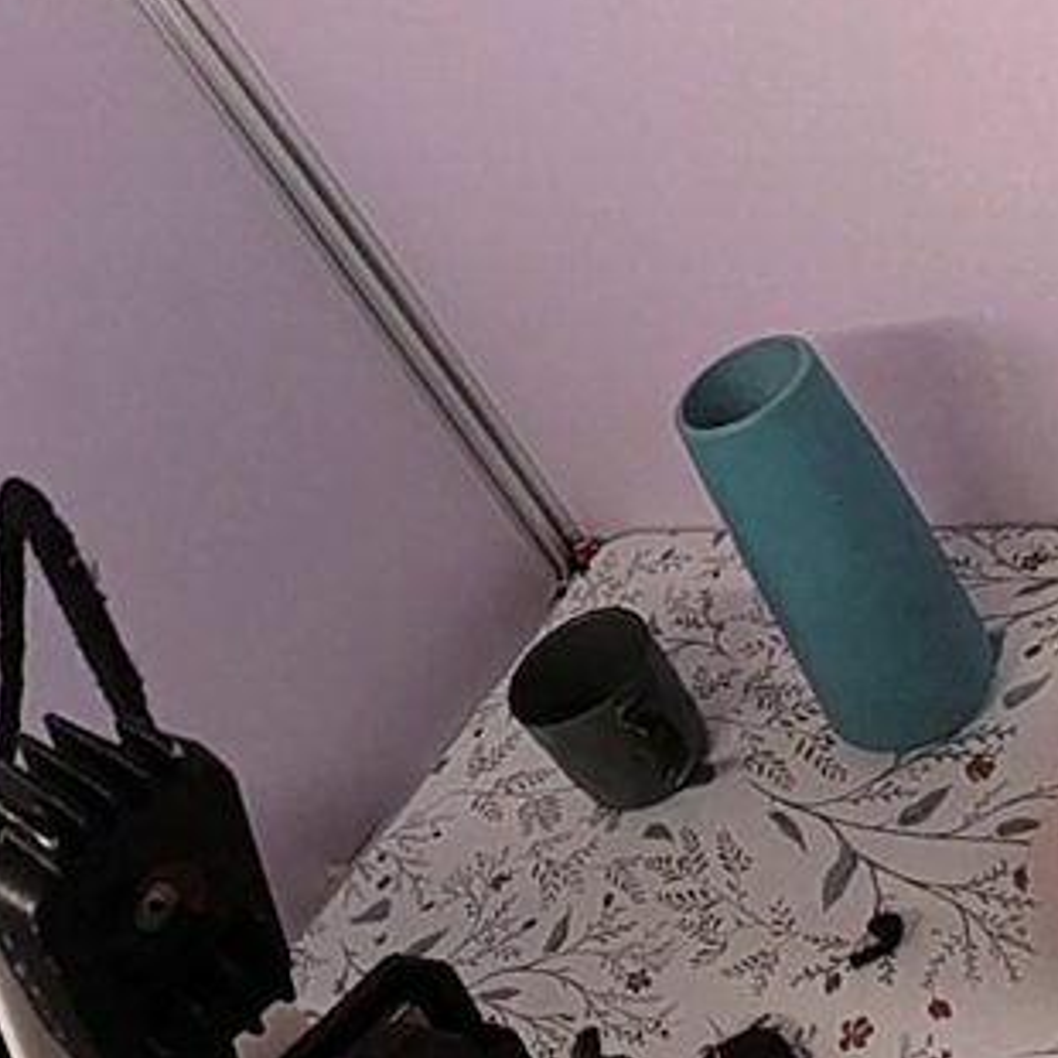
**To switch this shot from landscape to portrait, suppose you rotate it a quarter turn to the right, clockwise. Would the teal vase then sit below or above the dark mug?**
Below

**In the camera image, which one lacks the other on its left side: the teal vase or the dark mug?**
The dark mug

